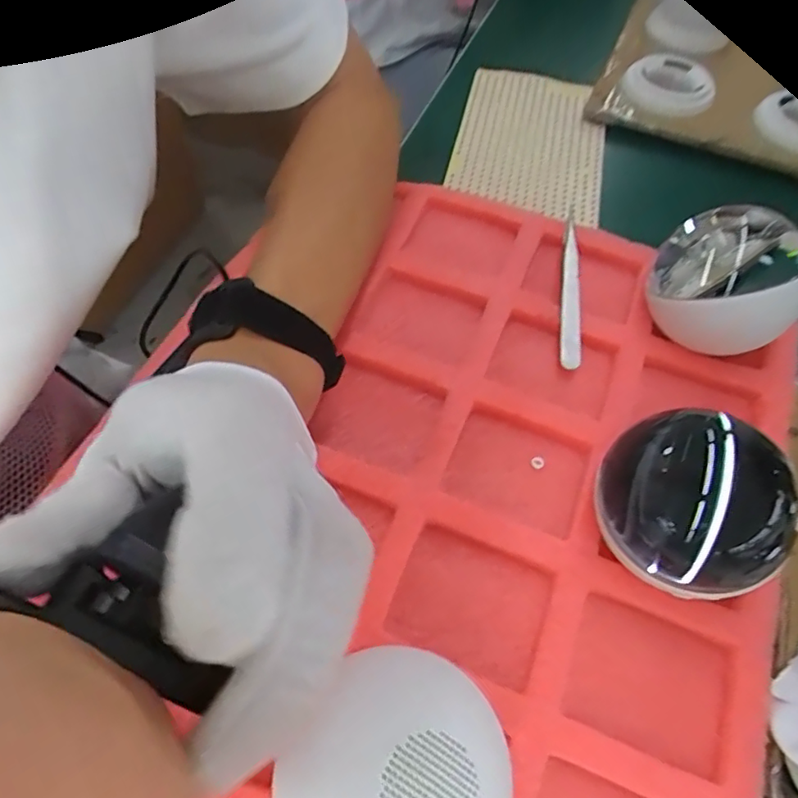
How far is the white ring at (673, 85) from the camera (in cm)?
48.9
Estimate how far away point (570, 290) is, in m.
0.345
